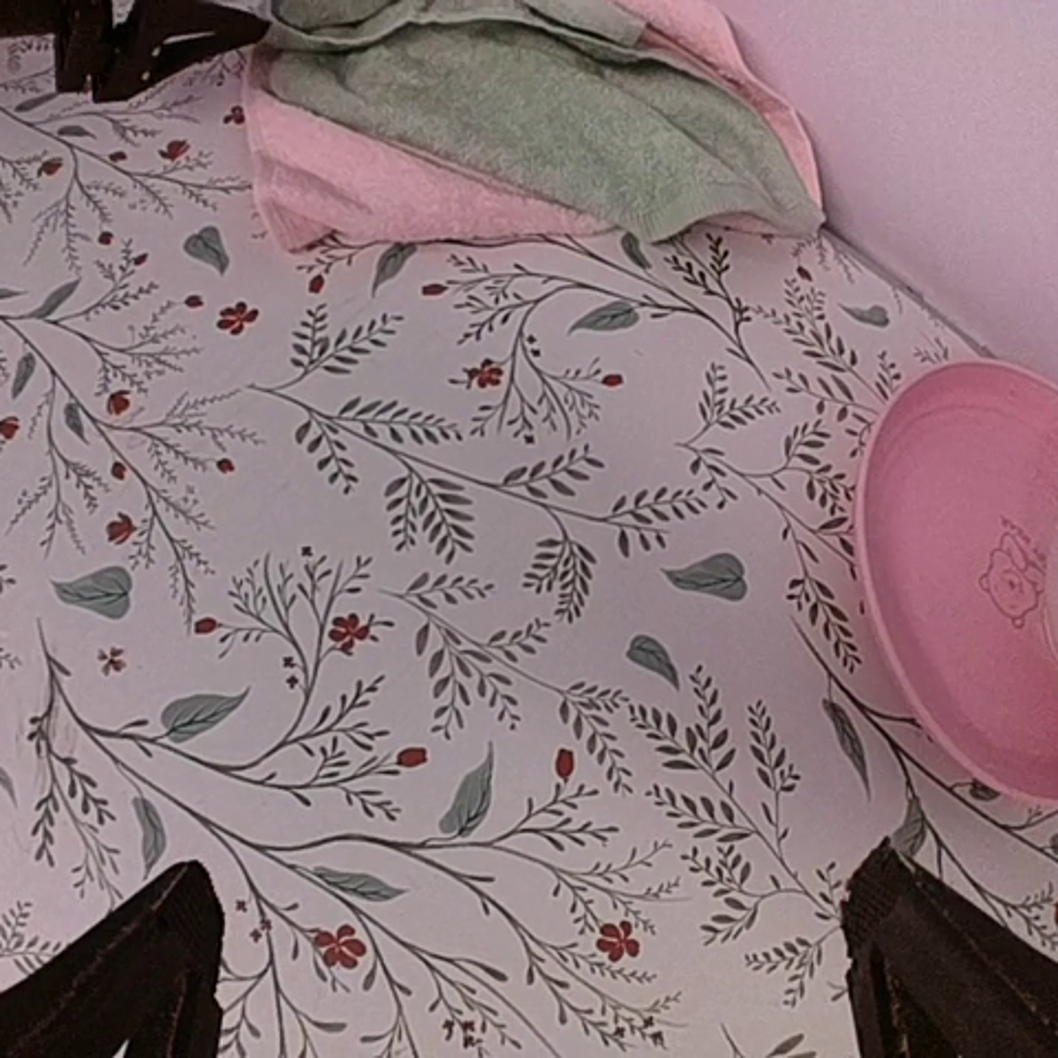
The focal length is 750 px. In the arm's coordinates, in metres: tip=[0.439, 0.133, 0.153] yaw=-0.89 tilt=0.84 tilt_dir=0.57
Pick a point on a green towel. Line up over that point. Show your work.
Green towel: at (538, 98)
Going straight down, the gripper lands at: (478, 857)
Error right in the picture ≈ 0.021 m
Error up in the picture ≈ 0.309 m
Picture right, in the arm's axes = (cos(yaw), sin(yaw)) = (cos(-0.89), sin(-0.89)) = (0.629, -0.777)
Picture up, in the arm's axes = (-sin(yaw), cos(yaw)) = (0.777, 0.629)
Move = error right × picture right + error up × picture up = 0.021 × (0.629, -0.777) + 0.309 × (0.777, 0.629) = (0.253, 0.178) m
Target = tip + move = (0.439, 0.133) + (0.253, 0.178) = (0.692, 0.311) m
Length of the move = √(0.253² + 0.178²) = 0.309 m
Lined up to begin with (within 0.02 m)? 0.309 ≥ 0.02, so no
